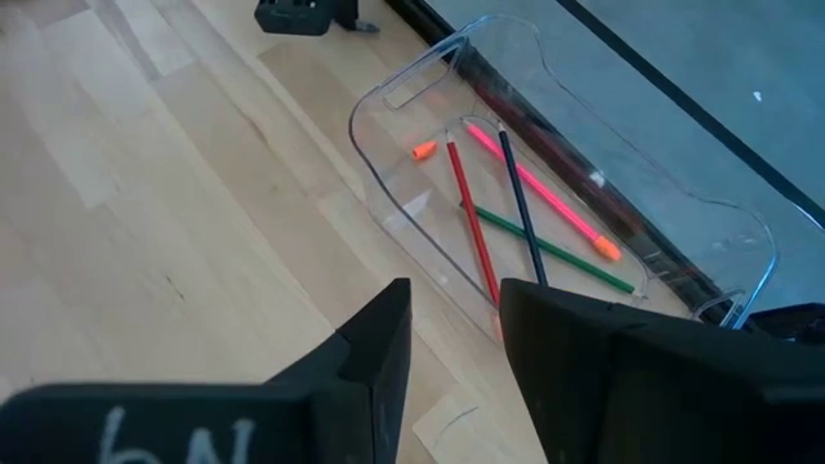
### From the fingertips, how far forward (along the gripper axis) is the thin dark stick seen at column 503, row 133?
29.5 cm

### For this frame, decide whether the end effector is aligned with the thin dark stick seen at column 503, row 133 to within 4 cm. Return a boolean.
False

